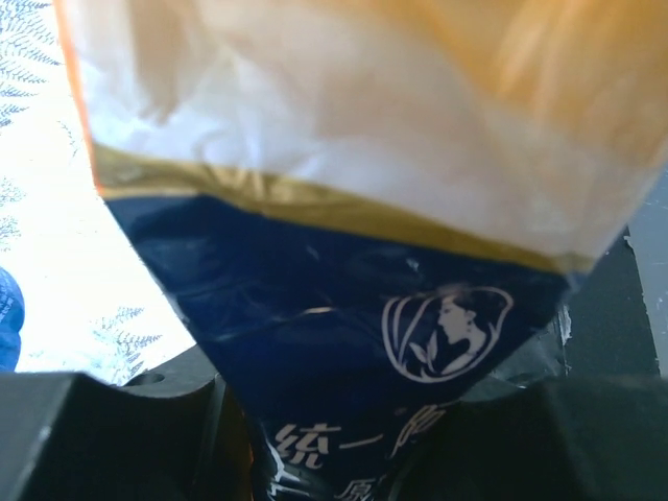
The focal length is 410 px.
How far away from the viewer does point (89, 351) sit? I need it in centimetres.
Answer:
21.9 cm.
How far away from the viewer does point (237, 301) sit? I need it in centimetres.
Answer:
5.0 cm.
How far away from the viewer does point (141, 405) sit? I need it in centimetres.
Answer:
4.4 cm.
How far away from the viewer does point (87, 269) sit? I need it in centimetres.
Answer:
23.7 cm.
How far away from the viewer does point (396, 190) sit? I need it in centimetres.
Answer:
4.3 cm.
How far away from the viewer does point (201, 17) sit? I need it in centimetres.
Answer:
4.0 cm.
